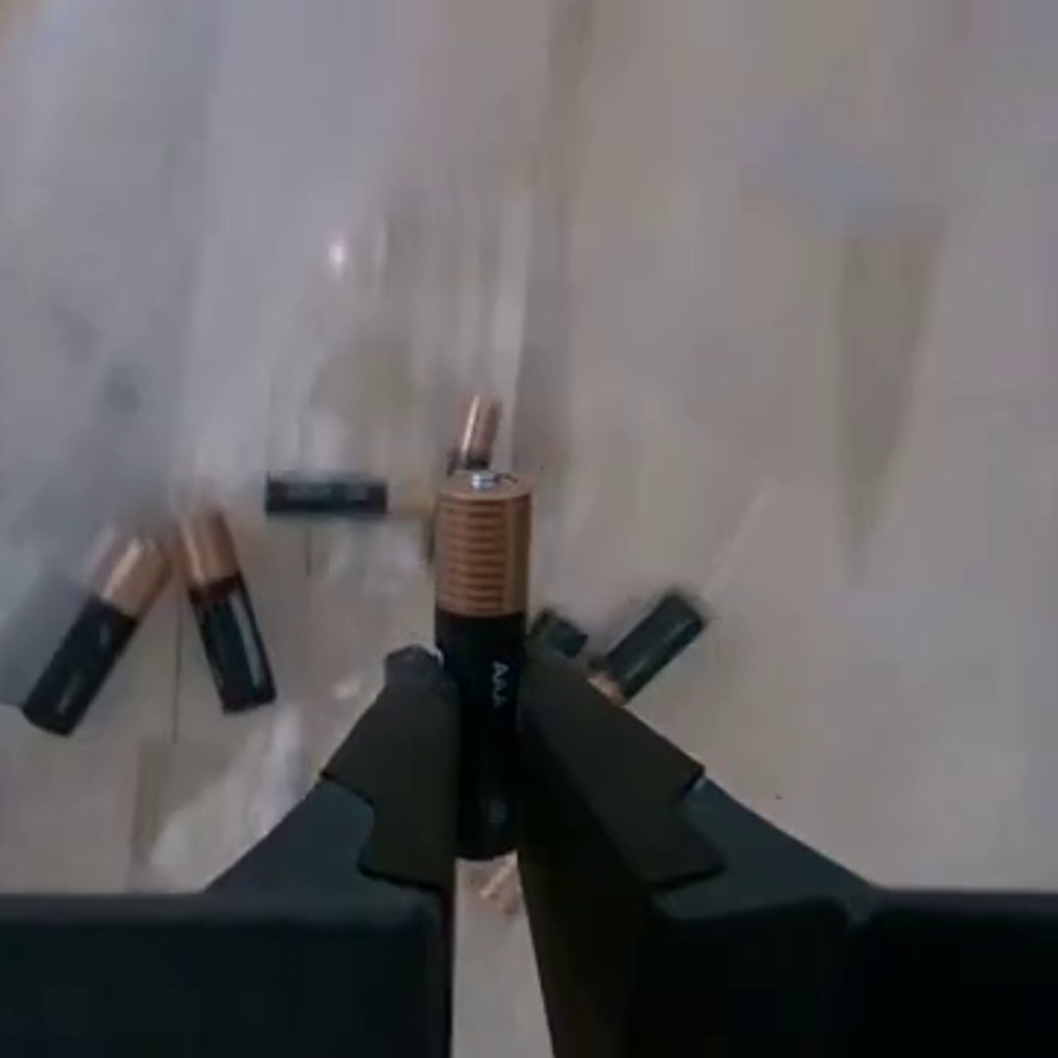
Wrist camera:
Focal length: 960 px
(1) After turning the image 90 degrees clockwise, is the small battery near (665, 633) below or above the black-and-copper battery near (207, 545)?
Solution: Below
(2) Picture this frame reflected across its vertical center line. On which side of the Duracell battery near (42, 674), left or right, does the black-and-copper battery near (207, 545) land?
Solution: Left
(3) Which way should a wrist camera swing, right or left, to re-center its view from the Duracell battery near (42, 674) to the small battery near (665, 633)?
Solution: Right
